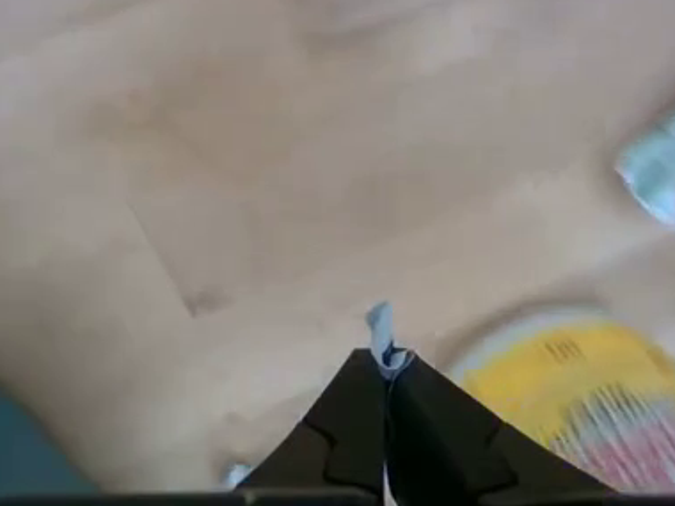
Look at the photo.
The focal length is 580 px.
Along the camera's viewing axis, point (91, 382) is 0.19 metres out.
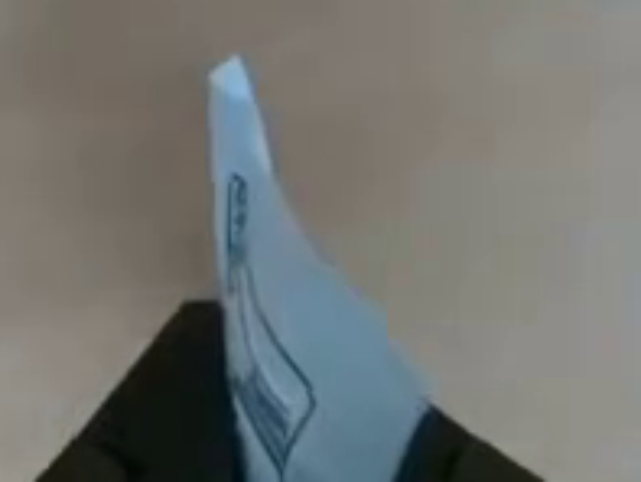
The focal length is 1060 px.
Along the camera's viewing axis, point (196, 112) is 0.11 metres out.
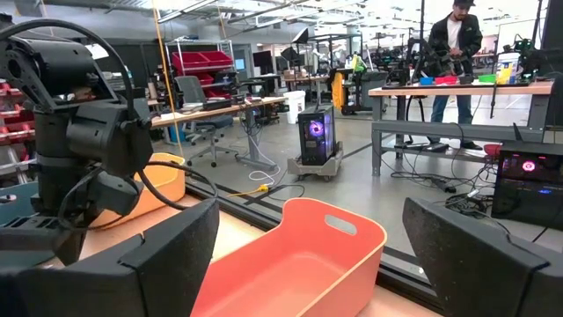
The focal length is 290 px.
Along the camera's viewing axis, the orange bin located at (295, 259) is 0.37 metres out.
